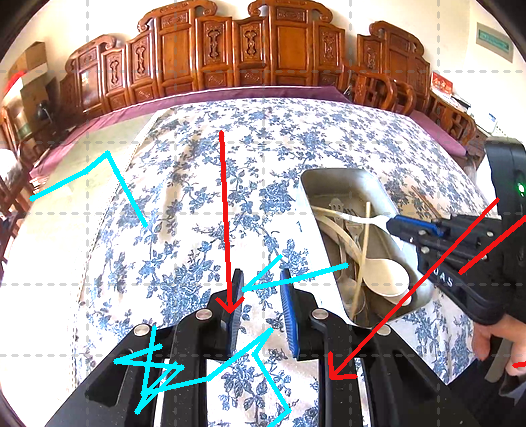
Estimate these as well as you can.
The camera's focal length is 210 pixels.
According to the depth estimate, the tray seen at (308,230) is 9.3 in from the camera.
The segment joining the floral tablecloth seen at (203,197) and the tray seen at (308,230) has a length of 6.7 in.
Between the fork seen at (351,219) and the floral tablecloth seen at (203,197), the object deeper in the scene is the floral tablecloth.
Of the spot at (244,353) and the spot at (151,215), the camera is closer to the spot at (244,353).
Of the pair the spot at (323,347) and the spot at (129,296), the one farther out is the spot at (129,296).
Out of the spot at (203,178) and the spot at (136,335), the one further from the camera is the spot at (203,178).
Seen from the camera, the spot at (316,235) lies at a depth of 8.2 in.
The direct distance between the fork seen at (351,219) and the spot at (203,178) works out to 9.4 in.
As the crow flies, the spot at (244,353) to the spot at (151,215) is 9.2 in.
